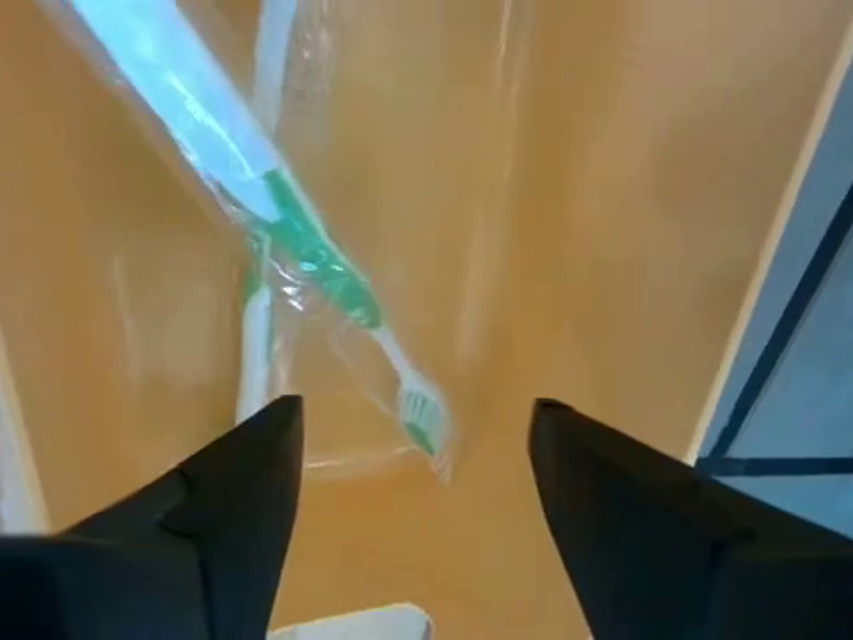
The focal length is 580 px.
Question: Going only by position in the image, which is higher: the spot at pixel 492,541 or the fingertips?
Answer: the fingertips

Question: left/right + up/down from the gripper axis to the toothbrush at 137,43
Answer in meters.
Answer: 0.062 m to the left; 0.069 m up

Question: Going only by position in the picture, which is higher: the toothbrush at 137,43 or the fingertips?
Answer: the toothbrush at 137,43

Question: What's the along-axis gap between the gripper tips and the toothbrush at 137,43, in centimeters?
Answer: 4.9 cm

